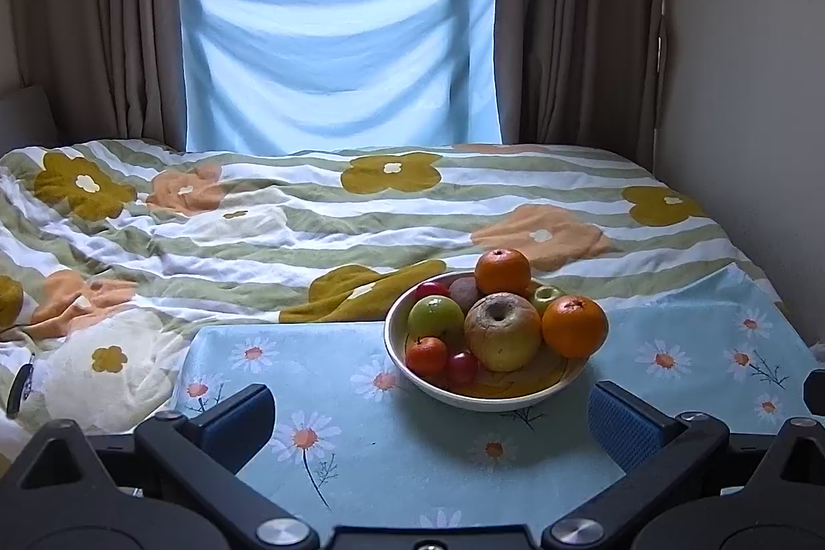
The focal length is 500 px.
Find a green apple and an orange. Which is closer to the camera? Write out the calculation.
Green apple: pixel (432, 317), depth ≈ 46.6 cm
Orange: pixel (573, 323), depth ≈ 41.7 cm
Compare the depths: 41.7 < 46.6
Closer to the camera: orange
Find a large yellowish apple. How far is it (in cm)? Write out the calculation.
Pixel: (503, 326)
Opposite edges: (501, 292), (505, 371)
Span in pixels = sqrt((505 - 501)^2 + (371 - 292)^2) = 79 px
Real span ≈ 7.2 cm
Distance from the camera = focal length * real span / span in pixels = 500 * 7.2 / 79 = 45.6 cm
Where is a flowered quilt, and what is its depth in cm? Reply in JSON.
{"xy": [94, 256], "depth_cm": 96.8}
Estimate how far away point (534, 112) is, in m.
1.63
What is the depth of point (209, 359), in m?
0.48
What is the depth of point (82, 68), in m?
1.27
